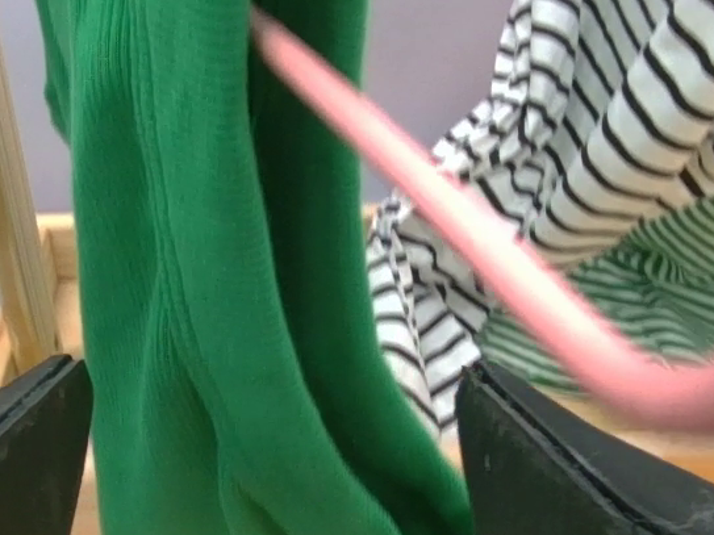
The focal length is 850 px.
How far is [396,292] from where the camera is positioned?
498 mm

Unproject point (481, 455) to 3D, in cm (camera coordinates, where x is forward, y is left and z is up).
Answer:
(12.5, -1.8, -2.7)

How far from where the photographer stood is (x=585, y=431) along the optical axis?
4.33 inches

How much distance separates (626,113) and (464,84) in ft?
1.326

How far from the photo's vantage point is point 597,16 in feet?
1.515

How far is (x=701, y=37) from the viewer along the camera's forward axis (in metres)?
0.338

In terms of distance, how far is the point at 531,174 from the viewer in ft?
1.625

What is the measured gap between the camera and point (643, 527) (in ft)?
0.261

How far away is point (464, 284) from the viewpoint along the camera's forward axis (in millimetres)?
513

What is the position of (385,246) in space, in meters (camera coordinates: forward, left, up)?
(0.506, -0.015, 0.012)

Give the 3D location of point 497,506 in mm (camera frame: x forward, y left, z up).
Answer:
(116, -19, -32)

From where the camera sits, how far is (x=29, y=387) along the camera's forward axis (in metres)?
0.124

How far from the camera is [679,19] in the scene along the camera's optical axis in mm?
343

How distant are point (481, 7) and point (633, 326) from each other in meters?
0.327

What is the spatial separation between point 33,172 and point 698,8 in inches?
17.26

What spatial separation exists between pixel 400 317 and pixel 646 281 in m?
0.184
